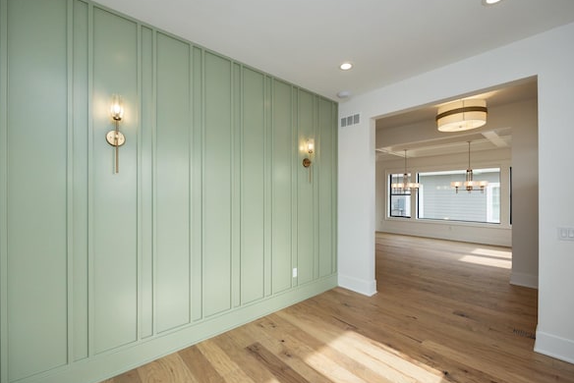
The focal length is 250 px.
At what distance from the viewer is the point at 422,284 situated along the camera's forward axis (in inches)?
167

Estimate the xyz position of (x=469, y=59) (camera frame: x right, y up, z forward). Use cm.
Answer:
(202, 147, 275)

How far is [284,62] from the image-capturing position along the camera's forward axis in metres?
2.90

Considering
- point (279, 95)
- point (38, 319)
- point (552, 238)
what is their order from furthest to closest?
point (279, 95)
point (552, 238)
point (38, 319)

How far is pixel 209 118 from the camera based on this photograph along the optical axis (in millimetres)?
2681

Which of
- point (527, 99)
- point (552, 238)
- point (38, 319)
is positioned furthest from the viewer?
point (527, 99)

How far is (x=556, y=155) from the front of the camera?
2.25 meters

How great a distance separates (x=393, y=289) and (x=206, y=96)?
381 cm

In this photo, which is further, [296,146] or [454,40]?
[296,146]

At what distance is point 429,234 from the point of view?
356 inches

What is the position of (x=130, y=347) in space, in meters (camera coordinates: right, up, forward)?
(-1.31, -1.31, 2.20)

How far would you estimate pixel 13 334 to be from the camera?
1.75 m

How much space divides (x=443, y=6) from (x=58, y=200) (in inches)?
130

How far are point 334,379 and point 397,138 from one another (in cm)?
522

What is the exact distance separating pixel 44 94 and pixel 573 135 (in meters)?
4.26

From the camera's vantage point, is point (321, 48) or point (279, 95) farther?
point (279, 95)

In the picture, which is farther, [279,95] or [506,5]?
[279,95]

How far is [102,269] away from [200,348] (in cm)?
117

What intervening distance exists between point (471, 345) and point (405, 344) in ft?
2.10

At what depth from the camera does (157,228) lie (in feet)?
7.66

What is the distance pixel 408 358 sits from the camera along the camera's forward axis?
2295 millimetres

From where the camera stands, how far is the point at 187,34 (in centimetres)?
243

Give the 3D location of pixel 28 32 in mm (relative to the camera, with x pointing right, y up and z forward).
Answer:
(-1789, 1100, 1787)
